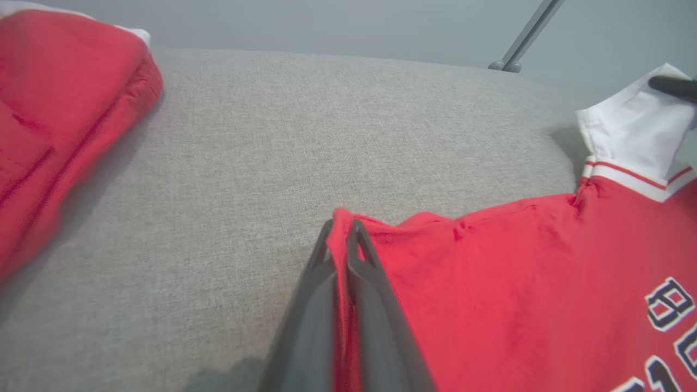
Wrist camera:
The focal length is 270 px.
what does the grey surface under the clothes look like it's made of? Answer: It looks covered in a woven grey fabric.
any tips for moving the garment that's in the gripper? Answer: Keep a firm pinch on the fabric and lift slowly so it doesn't slip or snag.
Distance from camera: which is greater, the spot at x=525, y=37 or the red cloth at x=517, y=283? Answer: the spot at x=525, y=37
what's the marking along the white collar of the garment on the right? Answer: a thin red stripe
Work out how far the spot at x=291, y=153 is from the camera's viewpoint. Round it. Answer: 0.17 m
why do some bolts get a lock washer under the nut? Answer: It helps keep the nut from working loose under vibration.
